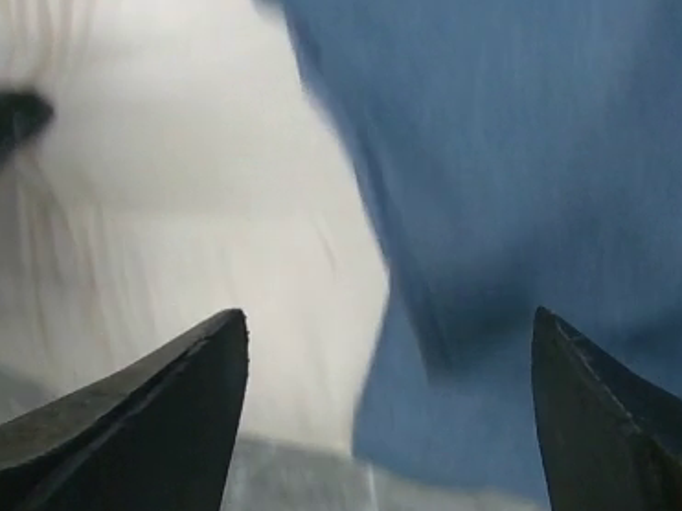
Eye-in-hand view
The camera is separated from the pillowcase at pixel column 581, row 81 by 182 mm.
The camera depth at the spot at column 17, row 506 is 68 mm.
The z-distance from the camera to the spot at column 269, row 320 is 250 mm.
The straight-line distance between the spot at column 17, row 506 and the pillowcase at pixel column 581, row 81 is 161 mm.
